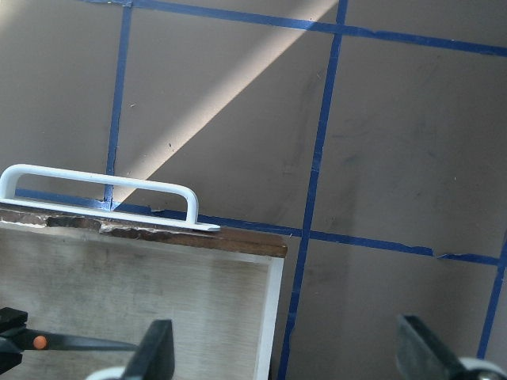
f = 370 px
How far the fingers are from the handle at column 11, row 174 in mm? A rough figure will do. 263 mm
